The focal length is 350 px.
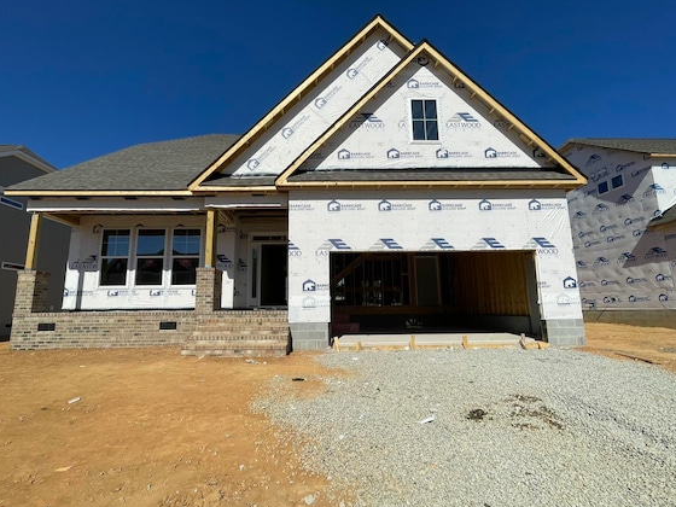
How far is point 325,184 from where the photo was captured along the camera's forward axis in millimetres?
9857

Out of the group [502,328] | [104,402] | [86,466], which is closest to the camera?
[86,466]

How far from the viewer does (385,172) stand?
10.8 meters

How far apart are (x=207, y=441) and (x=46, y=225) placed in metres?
21.3

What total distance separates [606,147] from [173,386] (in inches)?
939

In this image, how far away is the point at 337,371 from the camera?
7.15 m

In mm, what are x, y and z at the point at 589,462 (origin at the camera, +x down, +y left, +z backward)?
(2018, -2415, -3471)

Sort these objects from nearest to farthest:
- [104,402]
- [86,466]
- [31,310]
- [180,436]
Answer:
1. [86,466]
2. [180,436]
3. [104,402]
4. [31,310]

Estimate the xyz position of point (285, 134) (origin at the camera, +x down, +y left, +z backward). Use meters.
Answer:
(-4.08, 1.82, -11.99)

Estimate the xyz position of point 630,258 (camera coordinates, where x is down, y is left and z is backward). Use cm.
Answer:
(28, -1454, -1820)

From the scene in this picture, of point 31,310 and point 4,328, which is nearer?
point 31,310

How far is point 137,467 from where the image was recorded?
3.33 metres

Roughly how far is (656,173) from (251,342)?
20.4 meters

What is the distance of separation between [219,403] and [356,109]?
29.9 feet

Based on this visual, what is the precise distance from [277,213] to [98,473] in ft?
34.5

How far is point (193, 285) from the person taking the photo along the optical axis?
503 inches

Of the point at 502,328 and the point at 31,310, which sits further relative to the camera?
the point at 502,328

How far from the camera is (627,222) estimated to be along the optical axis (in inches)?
730

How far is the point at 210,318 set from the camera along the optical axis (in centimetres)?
945

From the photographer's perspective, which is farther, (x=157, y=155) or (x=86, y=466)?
(x=157, y=155)

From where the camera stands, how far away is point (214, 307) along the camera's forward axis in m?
10.1

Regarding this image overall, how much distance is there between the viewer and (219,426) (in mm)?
4249

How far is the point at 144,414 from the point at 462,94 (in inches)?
473
